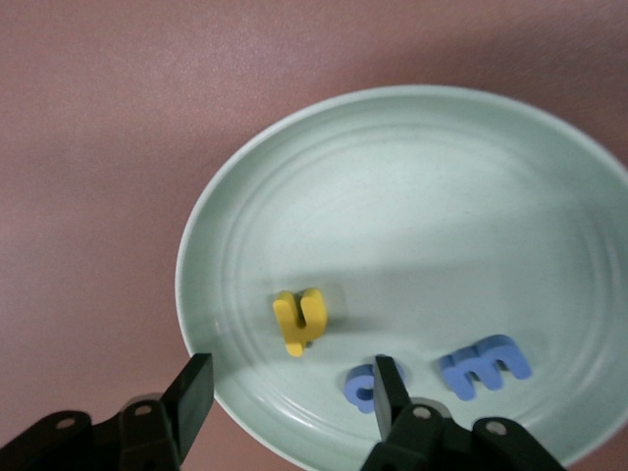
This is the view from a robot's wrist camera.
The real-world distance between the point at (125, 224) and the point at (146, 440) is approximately 4.9 in.
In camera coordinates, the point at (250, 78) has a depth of 6.2 in.
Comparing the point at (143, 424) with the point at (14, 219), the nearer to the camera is the point at (143, 424).
